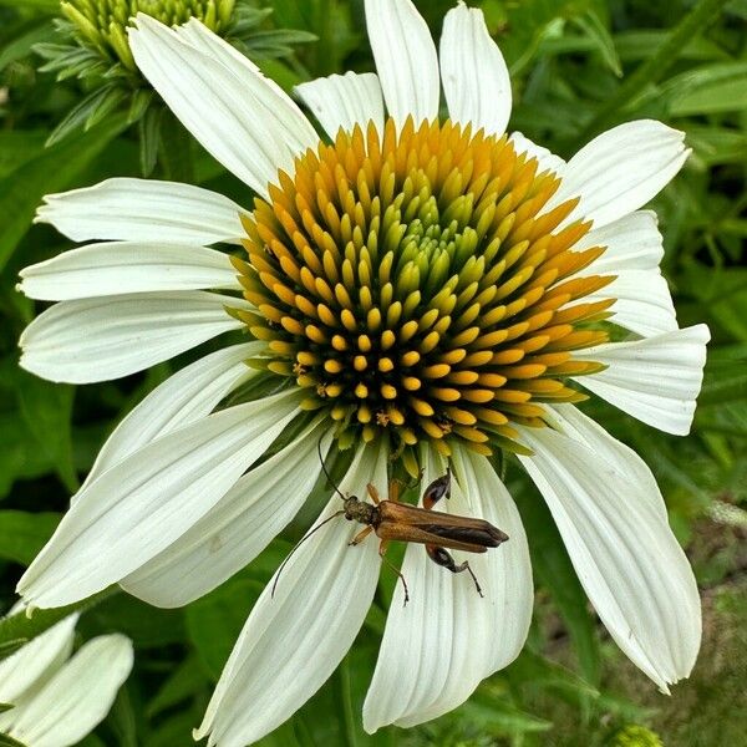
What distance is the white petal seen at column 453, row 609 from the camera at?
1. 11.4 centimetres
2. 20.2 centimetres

1. 11.4 centimetres

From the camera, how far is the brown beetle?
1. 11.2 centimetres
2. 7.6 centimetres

1. 11.2 centimetres

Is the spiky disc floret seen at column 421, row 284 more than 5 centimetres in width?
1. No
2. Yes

1. No

